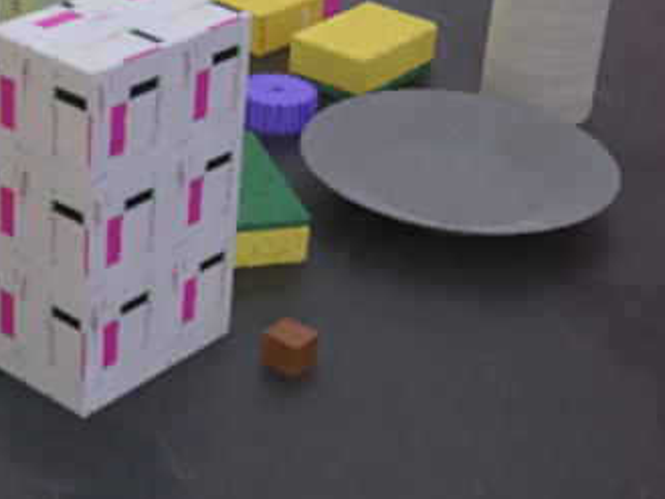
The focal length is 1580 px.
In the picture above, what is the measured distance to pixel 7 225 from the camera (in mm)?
662

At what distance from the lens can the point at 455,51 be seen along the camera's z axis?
107.7 centimetres

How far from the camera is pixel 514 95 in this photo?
0.976m

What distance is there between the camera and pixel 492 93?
0.988 metres

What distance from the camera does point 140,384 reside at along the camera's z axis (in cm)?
70.1

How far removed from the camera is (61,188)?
63.2 centimetres

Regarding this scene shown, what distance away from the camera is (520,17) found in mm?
953

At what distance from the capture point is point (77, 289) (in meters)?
0.648

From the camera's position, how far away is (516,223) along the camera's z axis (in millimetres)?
857
